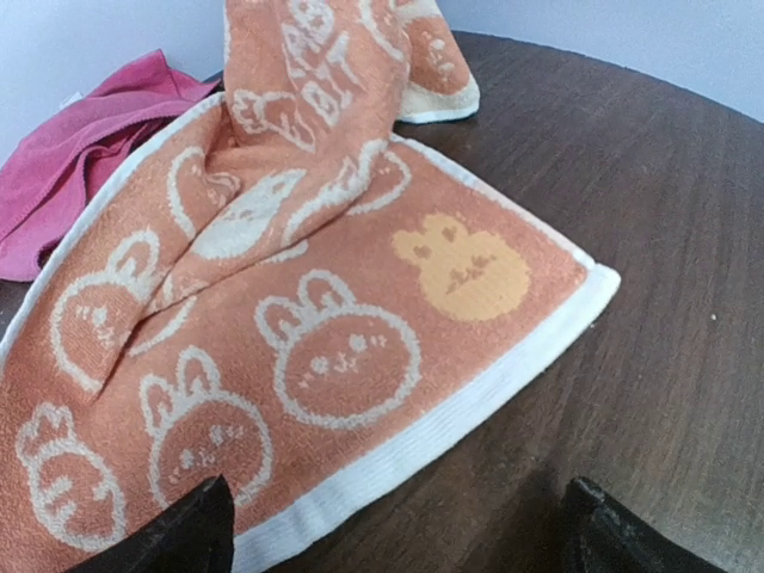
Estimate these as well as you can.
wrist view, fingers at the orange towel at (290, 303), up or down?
Up.
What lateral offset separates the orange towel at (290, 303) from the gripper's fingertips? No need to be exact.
Left by 0.04 metres.
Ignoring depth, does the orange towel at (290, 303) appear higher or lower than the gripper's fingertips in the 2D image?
Higher.
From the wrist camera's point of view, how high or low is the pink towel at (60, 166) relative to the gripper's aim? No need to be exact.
Up by 0.09 metres.
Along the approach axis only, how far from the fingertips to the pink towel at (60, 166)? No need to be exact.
0.17 metres.
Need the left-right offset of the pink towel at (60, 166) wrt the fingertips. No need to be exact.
Left by 0.25 metres.
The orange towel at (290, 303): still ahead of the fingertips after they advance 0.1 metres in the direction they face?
No.
